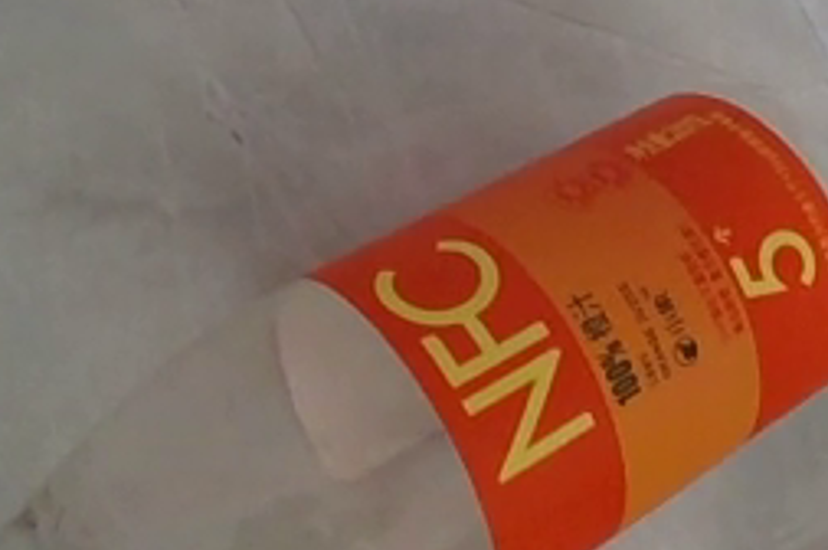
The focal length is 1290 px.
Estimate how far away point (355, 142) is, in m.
0.232
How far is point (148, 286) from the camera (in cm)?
20.8
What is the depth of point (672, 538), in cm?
25.2
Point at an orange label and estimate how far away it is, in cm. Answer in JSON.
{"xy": [616, 309], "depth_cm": 17.9}
